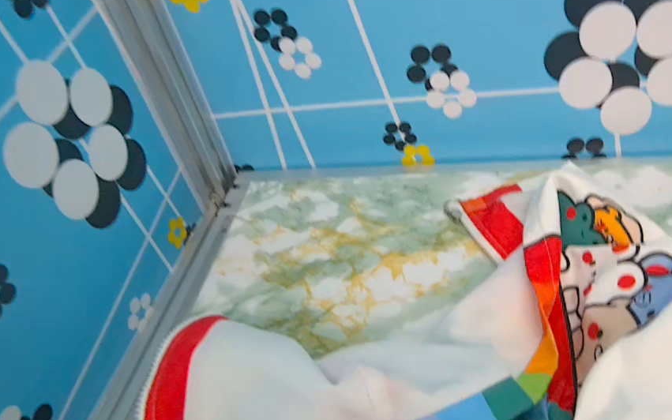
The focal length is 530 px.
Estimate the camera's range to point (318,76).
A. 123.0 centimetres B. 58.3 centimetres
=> B. 58.3 centimetres
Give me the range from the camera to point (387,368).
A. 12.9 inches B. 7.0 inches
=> A. 12.9 inches
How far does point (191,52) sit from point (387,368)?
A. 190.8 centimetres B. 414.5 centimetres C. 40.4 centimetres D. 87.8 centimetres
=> C. 40.4 centimetres
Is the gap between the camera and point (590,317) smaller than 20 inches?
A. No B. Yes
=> B. Yes
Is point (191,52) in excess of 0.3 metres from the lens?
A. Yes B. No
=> A. Yes
